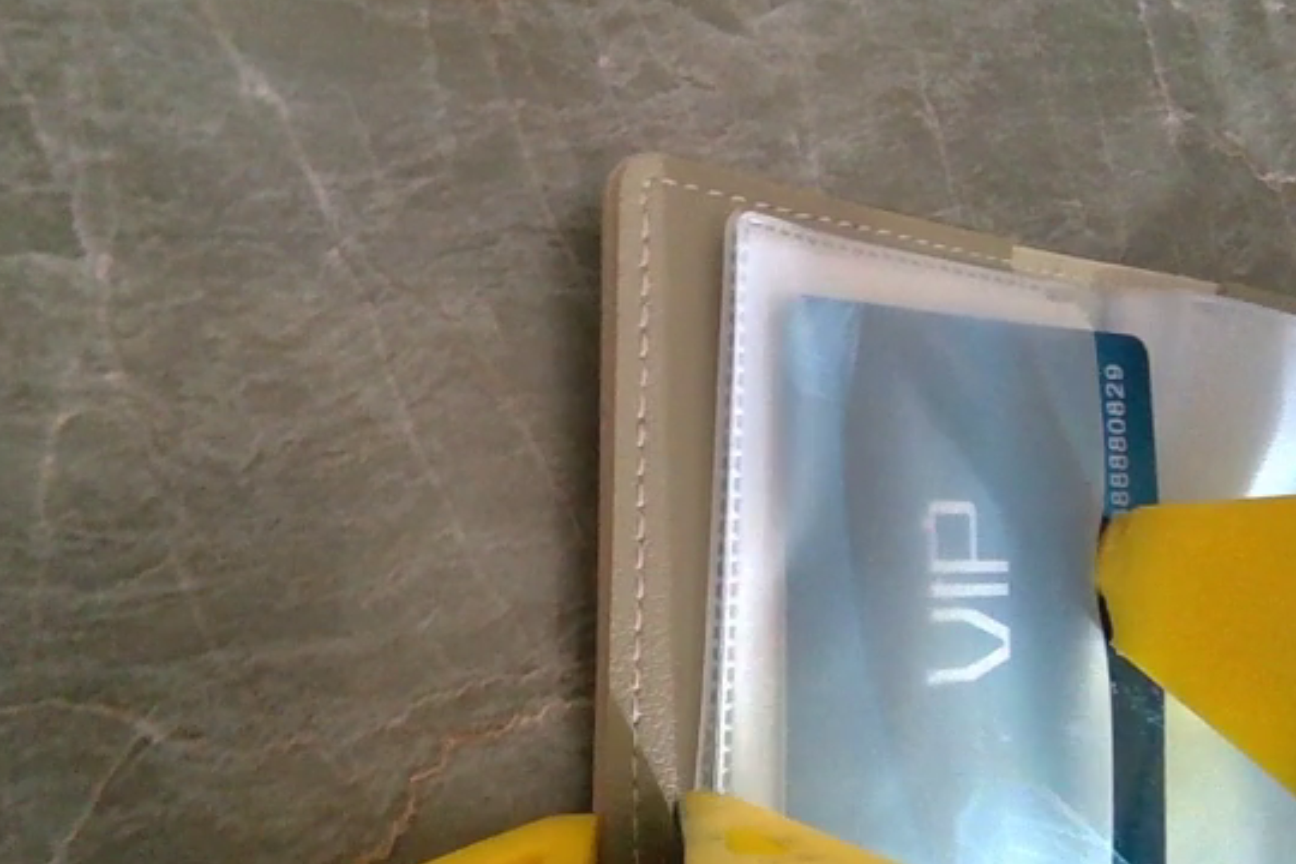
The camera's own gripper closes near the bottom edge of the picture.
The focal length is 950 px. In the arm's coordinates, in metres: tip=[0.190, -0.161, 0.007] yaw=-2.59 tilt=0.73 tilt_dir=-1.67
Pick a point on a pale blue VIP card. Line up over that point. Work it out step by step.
Pale blue VIP card: at (966, 735)
Where the gripper would land: (643, 843)
Error right in the image ≈ 0.039 m
Error up in the image ≈ 0.008 m
Image right, in the arm's axes = (cos(yaw), sin(yaw)) = (cos(-2.59), sin(-2.59)) = (-0.852, -0.524)
Image up, in the arm's axes = (-sin(yaw), cos(yaw)) = (0.524, -0.852)
Move = error right * image right + error up * image up = 0.039 * (-0.852, -0.524) + 0.008 * (0.524, -0.852) = (-0.029, -0.027) m
Target = tip + move = (0.190, -0.161) + (-0.029, -0.027) = (0.161, -0.188) m
Distance to move = sqrt((-0.029)^2 + (-0.027)^2) = 0.040 m
Lined up before the move (within 0.02 m)? 0.040 >= 0.02, so no
